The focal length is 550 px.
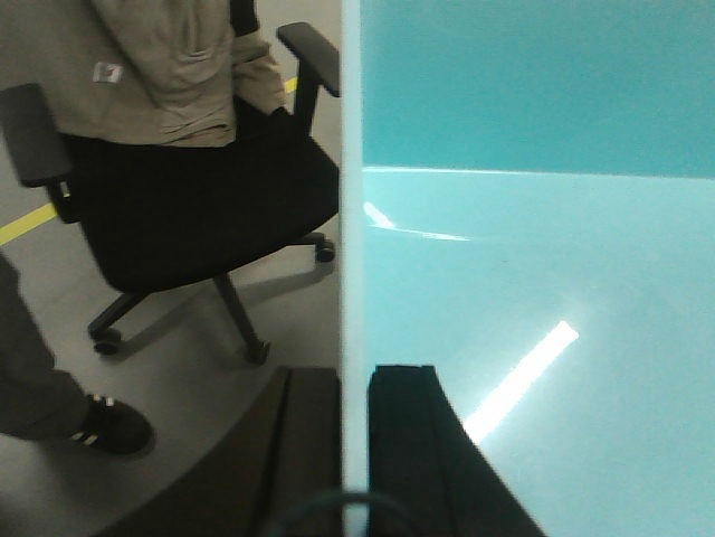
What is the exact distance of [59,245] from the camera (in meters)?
1.506

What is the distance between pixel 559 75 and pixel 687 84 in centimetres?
5.8

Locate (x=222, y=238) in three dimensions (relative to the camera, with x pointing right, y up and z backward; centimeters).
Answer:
(-22.1, 0.9, -100.3)

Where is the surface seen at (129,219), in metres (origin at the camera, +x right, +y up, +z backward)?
(-0.386, 0.043, -0.993)

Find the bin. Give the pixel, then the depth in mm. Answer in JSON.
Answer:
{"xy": [536, 281], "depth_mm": 223}

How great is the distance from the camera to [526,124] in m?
0.246

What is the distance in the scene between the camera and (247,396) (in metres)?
1.298

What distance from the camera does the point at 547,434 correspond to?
20.3 centimetres

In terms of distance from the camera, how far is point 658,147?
0.247m

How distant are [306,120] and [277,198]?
204 millimetres

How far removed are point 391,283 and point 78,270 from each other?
4.704ft

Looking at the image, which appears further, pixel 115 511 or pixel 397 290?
pixel 115 511

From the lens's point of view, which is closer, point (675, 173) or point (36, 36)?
point (675, 173)

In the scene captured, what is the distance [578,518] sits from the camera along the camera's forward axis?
0.189 metres

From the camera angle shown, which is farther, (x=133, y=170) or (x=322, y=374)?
(x=133, y=170)

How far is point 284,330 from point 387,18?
4.060 ft

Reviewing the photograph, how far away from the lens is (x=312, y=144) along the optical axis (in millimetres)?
1151

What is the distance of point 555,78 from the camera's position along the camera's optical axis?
244 mm
